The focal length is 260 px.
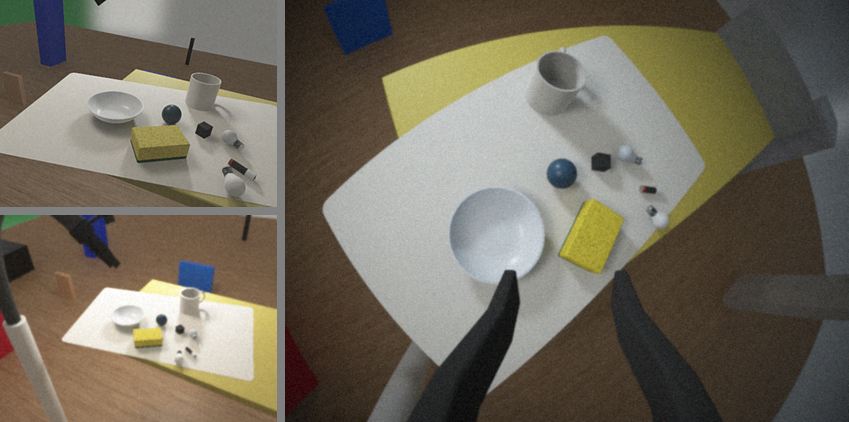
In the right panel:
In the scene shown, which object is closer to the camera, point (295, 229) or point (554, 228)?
point (554, 228)

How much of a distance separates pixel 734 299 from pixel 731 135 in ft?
4.903

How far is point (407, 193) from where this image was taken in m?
0.333

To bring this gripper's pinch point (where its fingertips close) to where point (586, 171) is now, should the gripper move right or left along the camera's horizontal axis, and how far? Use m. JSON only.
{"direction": "right", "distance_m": 0.036}

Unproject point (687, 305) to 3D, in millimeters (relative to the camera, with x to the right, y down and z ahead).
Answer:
(817, 647, 1527)

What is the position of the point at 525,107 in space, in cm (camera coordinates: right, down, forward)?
(-7.2, -18.1, 41.8)

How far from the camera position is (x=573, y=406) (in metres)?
1.167

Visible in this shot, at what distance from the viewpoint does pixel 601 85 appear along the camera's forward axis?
482mm

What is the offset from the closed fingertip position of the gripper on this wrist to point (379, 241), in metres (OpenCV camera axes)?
(-0.279, 0.005, 0.180)

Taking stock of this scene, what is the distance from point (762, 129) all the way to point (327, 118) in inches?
81.45

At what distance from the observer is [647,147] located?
50.0cm

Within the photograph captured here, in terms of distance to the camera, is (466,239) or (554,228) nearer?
(466,239)

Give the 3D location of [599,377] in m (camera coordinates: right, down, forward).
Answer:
(0.187, 0.961, 1.247)

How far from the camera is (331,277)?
32.97 inches

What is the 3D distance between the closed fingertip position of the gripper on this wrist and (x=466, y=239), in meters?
0.265

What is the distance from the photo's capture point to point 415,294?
1.046 ft

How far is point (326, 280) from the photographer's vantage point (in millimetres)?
822

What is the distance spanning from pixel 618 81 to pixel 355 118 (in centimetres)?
132.6

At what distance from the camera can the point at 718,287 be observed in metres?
1.660

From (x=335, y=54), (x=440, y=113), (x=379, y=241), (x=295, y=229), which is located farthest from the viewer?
(x=335, y=54)

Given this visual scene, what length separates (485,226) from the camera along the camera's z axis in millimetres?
367

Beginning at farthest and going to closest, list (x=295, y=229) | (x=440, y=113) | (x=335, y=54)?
(x=335, y=54) > (x=295, y=229) > (x=440, y=113)

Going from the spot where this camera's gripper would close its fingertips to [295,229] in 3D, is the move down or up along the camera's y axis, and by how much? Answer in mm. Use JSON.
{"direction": "down", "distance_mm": 58}

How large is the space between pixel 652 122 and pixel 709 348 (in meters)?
1.892

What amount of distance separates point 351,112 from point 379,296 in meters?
1.272

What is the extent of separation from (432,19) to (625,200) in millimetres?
1699
